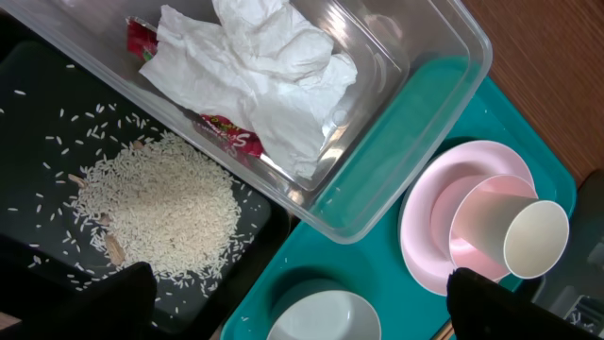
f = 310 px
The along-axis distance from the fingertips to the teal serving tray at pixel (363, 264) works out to 0.195m.
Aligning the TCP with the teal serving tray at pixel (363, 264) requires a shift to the right.
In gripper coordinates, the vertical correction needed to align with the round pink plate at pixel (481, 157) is 0.071m down.
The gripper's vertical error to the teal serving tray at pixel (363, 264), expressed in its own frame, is 0.176m down.
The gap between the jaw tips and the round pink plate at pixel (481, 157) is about 0.341m.
